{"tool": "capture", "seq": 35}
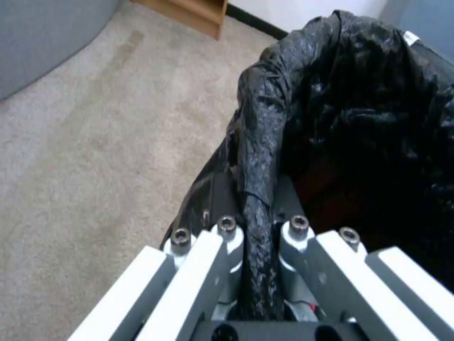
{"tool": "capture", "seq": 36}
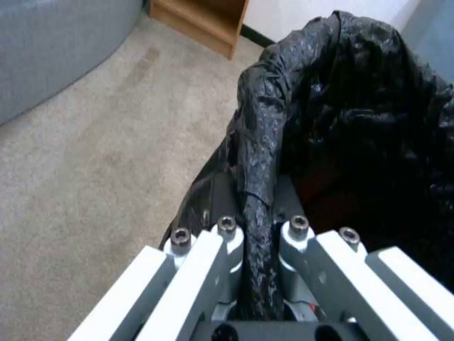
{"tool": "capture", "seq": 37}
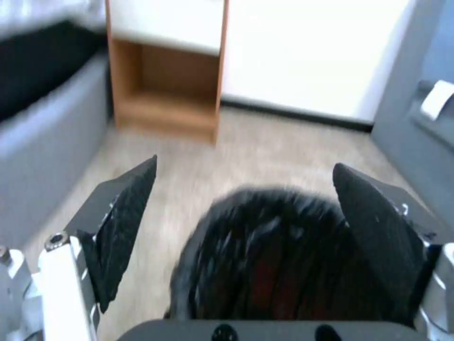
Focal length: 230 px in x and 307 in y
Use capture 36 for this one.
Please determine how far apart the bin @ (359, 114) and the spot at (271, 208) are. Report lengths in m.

Around 0.13 m, point to point.

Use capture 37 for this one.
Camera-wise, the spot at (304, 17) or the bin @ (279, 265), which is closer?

Looks like the bin @ (279, 265).

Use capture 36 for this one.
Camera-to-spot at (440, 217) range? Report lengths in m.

Its depth is about 0.20 m.

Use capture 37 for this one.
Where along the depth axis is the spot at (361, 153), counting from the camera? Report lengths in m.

1.07 m.

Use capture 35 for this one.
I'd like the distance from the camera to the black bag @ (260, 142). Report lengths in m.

I'd say 0.11 m.

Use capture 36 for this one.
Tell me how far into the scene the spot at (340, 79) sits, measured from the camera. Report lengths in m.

The spot at (340, 79) sits about 0.16 m away.

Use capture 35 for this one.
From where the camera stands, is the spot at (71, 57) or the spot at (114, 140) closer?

The spot at (114, 140) sits closer.

